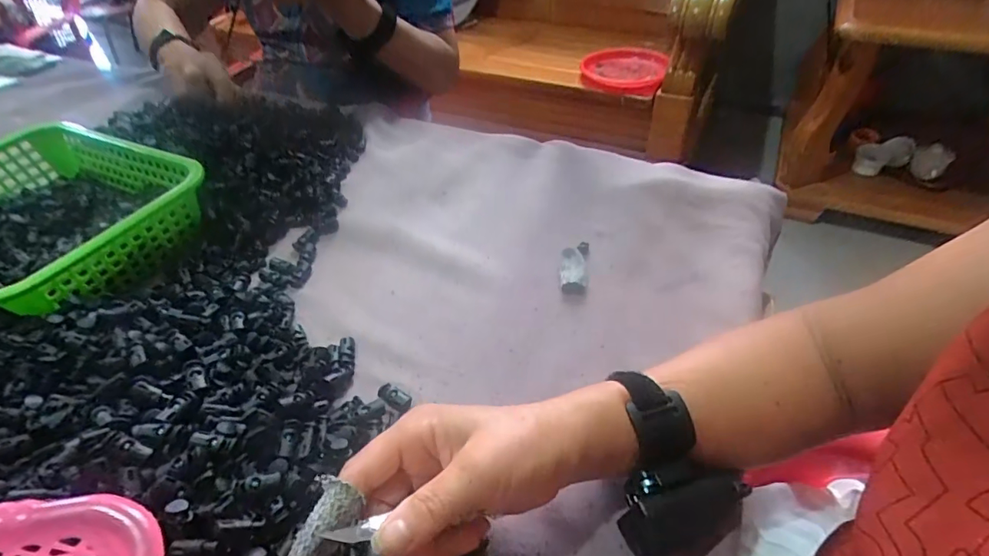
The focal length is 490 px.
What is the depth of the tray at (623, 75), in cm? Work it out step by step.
Edge pixels: (579, 64), (664, 75)
True span ≈ 24.6 cm
Span in pixels = sqrt((664 - 579)^2 + (75 - 64)^2) = 86 px
Distance from the camera = focal length * true span / span in pixels = 490 * 24.6 / 86 = 140.2 cm
